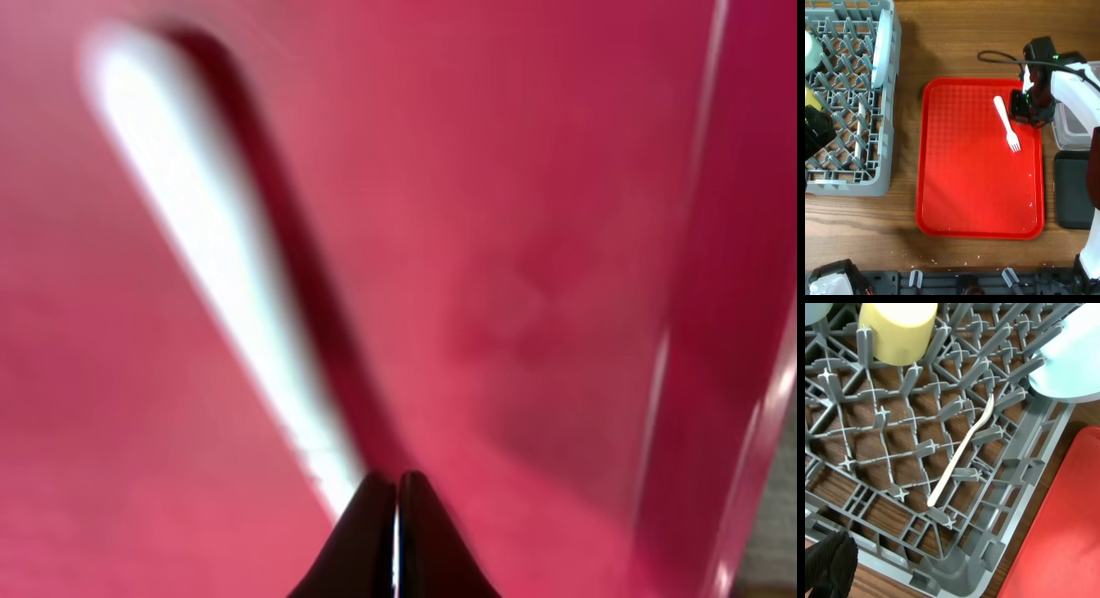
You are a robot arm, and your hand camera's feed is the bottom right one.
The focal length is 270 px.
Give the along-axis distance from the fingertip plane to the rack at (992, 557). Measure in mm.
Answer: About 122 millimetres along the axis.
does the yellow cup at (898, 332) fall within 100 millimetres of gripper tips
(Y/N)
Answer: N
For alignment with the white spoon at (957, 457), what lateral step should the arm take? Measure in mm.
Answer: About 31 millimetres to the left, I think.
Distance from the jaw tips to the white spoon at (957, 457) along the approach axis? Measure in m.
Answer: That'd be 0.214 metres.
